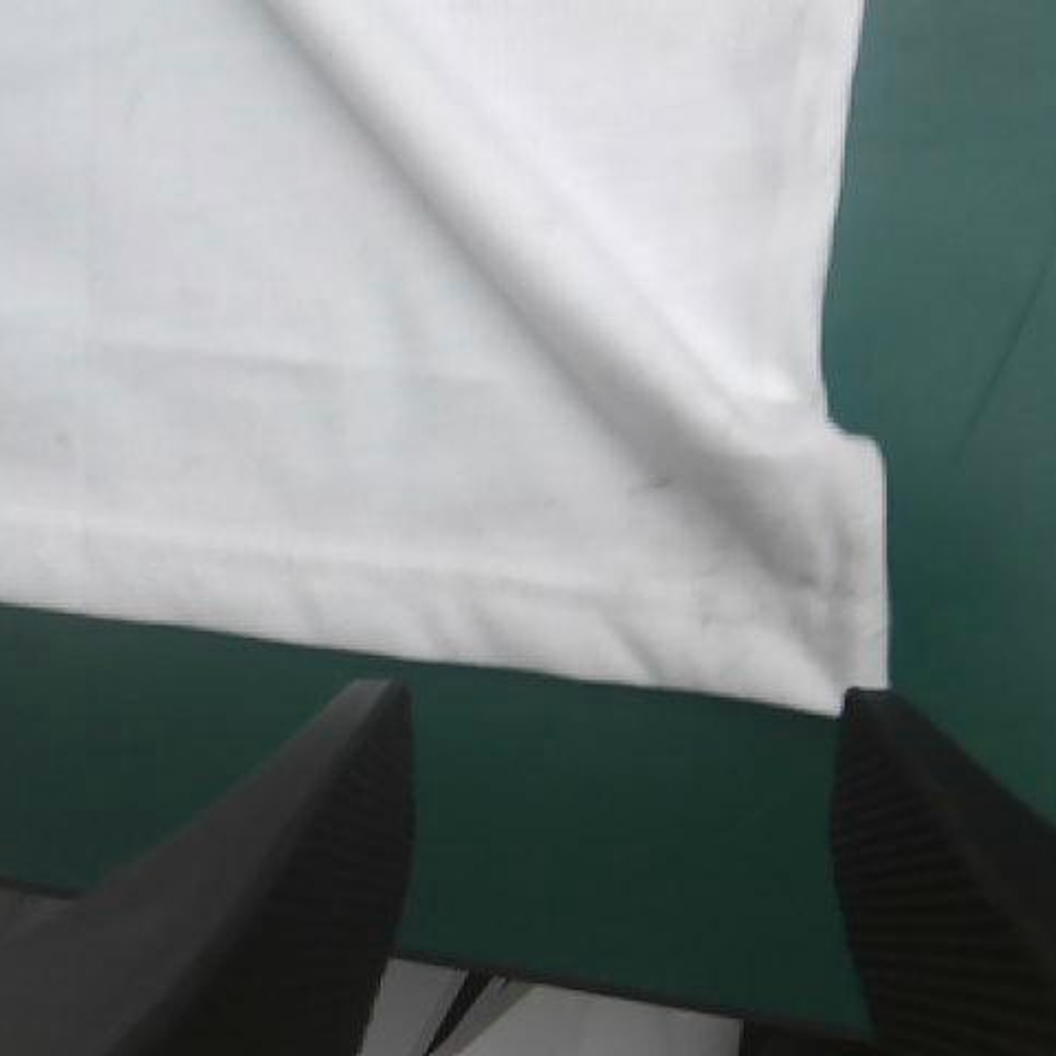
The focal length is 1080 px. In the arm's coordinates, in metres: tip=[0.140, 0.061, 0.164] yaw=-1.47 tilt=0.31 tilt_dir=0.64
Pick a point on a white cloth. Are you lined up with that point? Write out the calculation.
White cloth: pixel (353, 324)
Going straight down, the gripper lands at: (691, 603)
Offset right in the picture: about -0.066 m
Offset up in the picture: about 0.051 m
Picture right, in the arm's axes = (cos(yaw), sin(yaw)) = (cos(-1.47), sin(-1.47)) = (0.101, -0.995)
Picture up, in the arm's axes = (-sin(yaw), cos(yaw)) = (0.995, 0.101)
Move = offset right * picture right + offset up * picture up = -0.066 * (0.101, -0.995) + 0.051 * (0.995, 0.101) = (0.044, 0.071) m
Goal = tip + move = (0.140, 0.061) + (0.044, 0.071) = (0.184, 0.132) m
Distance to move = sqrt(0.044^2 + 0.071^2) = 0.084 m
Lined up (within 0.02 m)? 0.084 >= 0.02, so no
